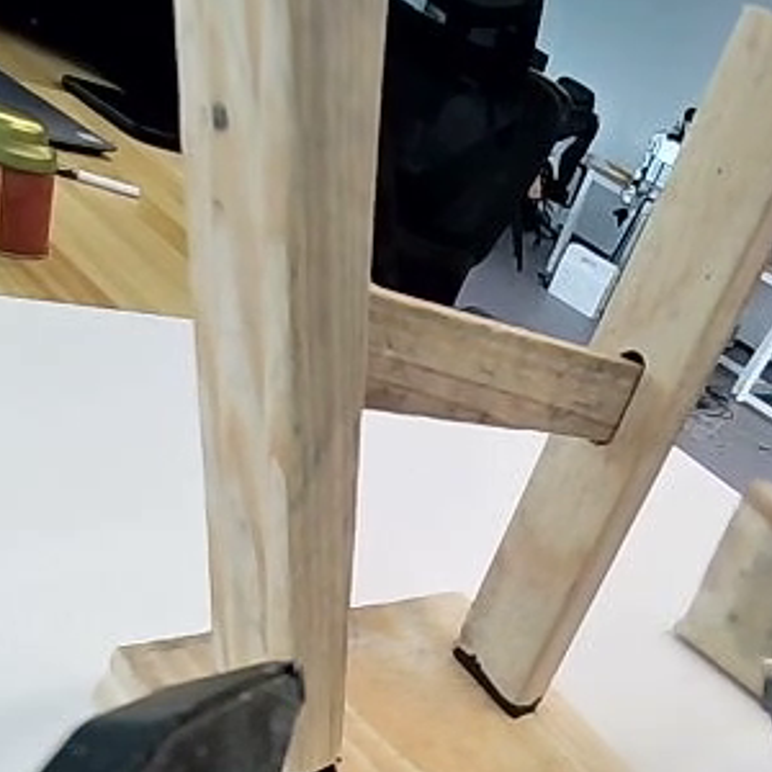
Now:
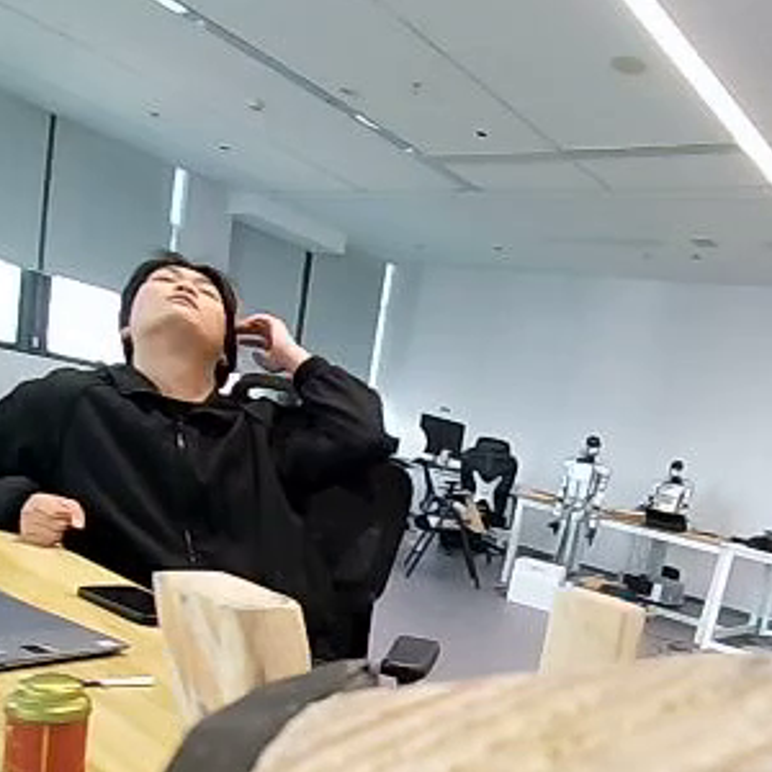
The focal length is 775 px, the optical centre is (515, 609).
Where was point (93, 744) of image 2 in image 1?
[61, 226]
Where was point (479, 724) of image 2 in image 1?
moved
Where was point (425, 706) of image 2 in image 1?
moved
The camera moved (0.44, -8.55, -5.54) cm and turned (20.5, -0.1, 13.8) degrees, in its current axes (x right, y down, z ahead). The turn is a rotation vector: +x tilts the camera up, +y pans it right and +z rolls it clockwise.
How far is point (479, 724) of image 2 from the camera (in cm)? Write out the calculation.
In image 1: it moved, so can't triangulate
Estimated depth ≈ 6.9 cm
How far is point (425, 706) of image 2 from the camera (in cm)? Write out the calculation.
In image 1: it moved, so can't triangulate
Estimated depth ≈ 7.3 cm
